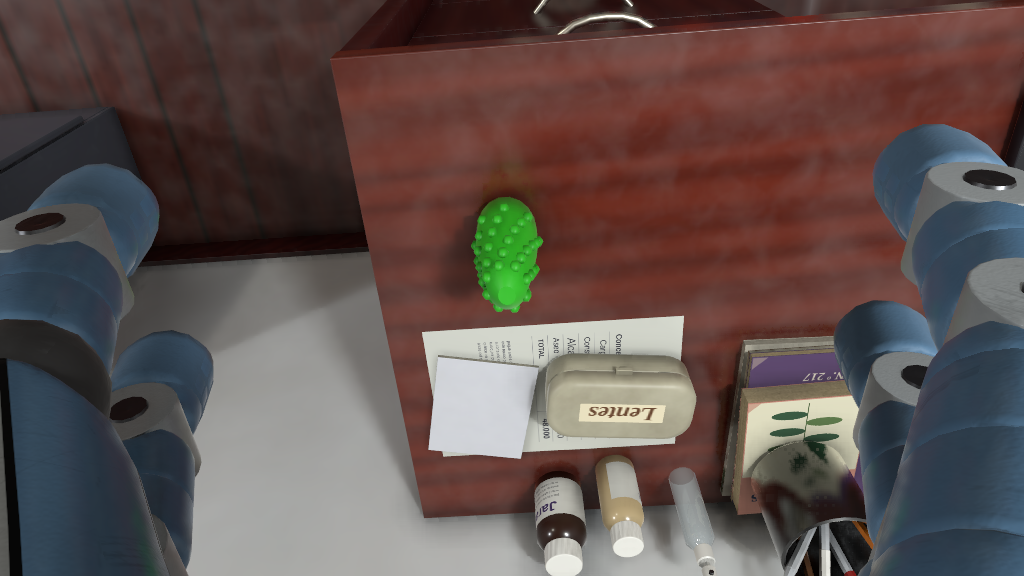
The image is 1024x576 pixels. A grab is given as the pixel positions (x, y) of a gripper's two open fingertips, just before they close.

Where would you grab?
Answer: [[467, 265], [548, 264]]

